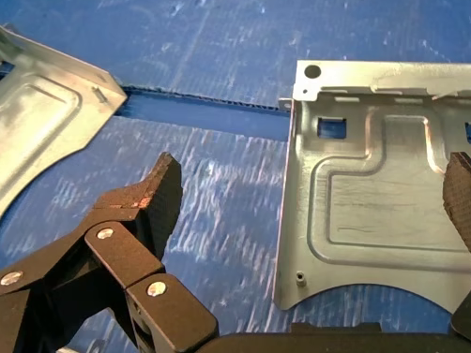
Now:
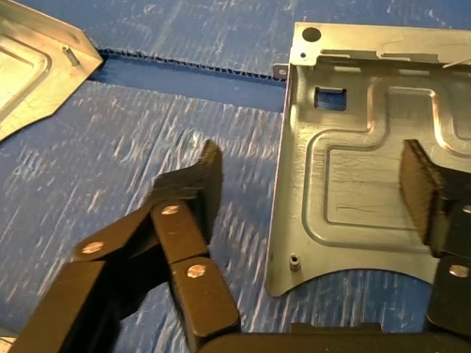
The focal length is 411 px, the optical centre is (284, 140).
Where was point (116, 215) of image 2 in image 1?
hidden
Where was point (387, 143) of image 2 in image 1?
[383, 168]
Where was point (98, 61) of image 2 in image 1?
[123, 97]
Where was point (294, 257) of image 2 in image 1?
[300, 275]
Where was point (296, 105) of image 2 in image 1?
[300, 134]
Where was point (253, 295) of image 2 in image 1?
[265, 309]
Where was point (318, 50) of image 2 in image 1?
[318, 86]
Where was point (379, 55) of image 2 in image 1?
[373, 90]
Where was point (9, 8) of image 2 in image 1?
[43, 52]
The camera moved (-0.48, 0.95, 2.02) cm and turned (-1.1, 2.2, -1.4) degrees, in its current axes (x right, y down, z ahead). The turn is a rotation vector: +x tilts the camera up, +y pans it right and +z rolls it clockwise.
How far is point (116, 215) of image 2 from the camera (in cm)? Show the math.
Match in image 1: hidden, so can't triangulate
Depth: about 16.7 cm
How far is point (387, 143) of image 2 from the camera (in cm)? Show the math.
Match in image 1: (383, 168)
Lens distortion: small
Corrected for the turn = (383, 168) rotated by (1.1, -2.2, 1.4) degrees = (366, 162)
Shift in x = 366 - 387 = -21 px
Pixels from centre = 366 - 284 = 82 px
Depth = (focal length * move right - pixels from centre * move ahead) / shift = (411 * (-0.48) - 82 * 2.02) / (-21) = (-197.28 - 165.64) / (-21) = -362.92 / (-21) = 17.3 cm
